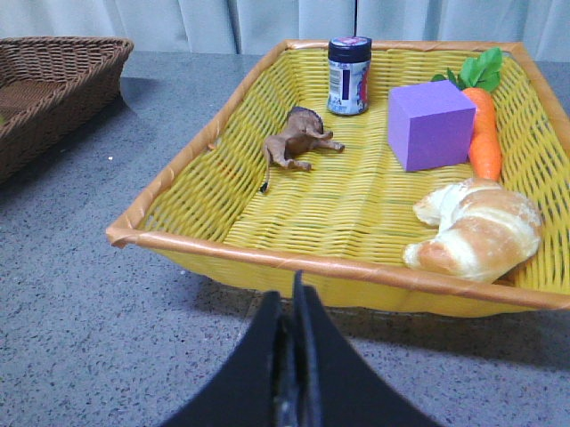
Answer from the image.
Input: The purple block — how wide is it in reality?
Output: 0.080 m
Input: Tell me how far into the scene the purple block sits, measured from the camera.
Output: 0.382 m
